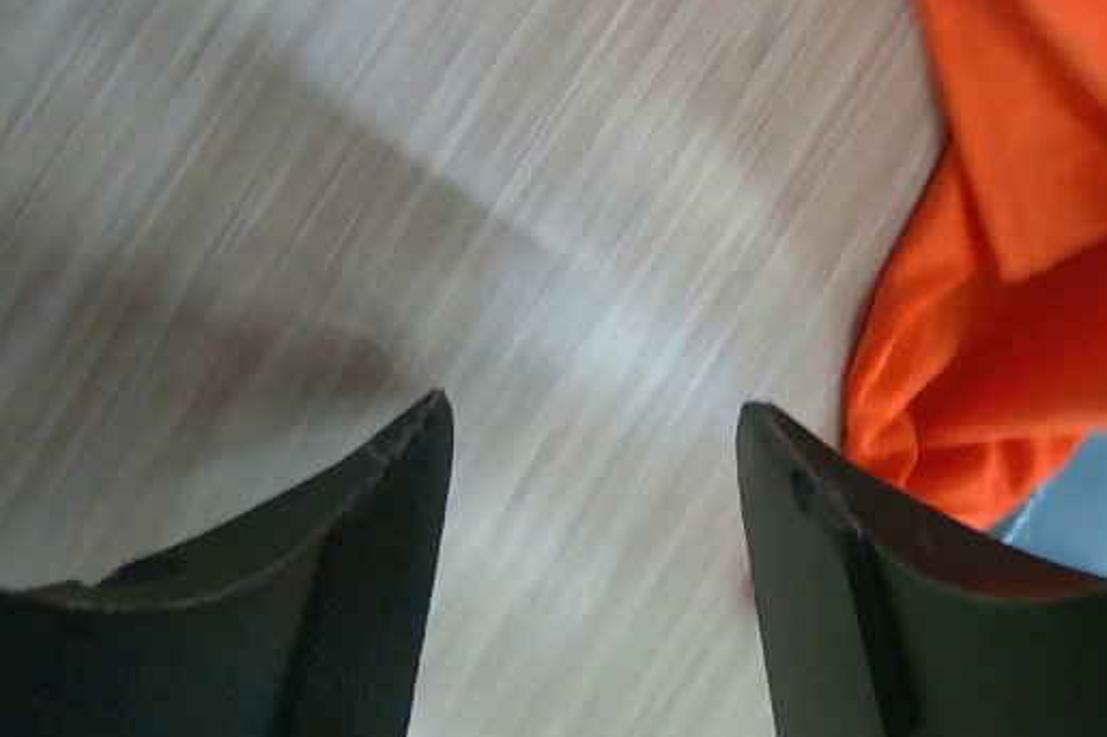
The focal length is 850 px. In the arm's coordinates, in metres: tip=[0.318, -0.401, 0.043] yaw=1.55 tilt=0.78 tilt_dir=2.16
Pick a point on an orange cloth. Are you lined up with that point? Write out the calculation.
Orange cloth: pixel (1097, 267)
Going straight down, the gripper lands at: (529, 363)
Gap right in the picture ≈ 0.167 m
Gap up in the picture ≈ -0.012 m (measured in the arm's xy plane; from this camera angle, the point appears above the landing spot)
Picture right, in the arm's axes = (cos(yaw), sin(yaw)) = (cos(1.55), sin(1.55)) = (0.021, 1.000)
Picture up, in the arm's axes = (-sin(yaw), cos(yaw)) = (-1.000, 0.021)
Move = gap right × picture right + gap up × picture up = 0.167 × (0.021, 1.000) + (-0.012) × (-1.000, 0.021) = (0.016, 0.167) m
New position = tip + move = (0.318, -0.401) + (0.016, 0.167) = (0.334, -0.234) m
Distance to move = √(0.016² + 0.167²) = 0.168 m
Lined up (within 0.02 m)? 0.168 ≥ 0.02, so no
